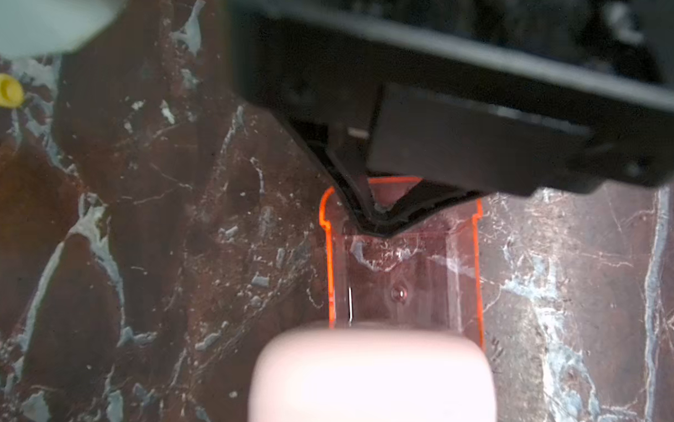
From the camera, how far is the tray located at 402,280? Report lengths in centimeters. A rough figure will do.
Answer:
about 15 cm
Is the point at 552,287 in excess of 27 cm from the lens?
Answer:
no
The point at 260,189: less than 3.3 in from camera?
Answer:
no
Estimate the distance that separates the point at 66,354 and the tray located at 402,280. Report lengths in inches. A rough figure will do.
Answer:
about 6 in
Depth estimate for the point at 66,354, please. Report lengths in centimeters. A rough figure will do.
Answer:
about 16 cm
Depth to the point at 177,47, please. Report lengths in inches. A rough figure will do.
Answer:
about 7 in
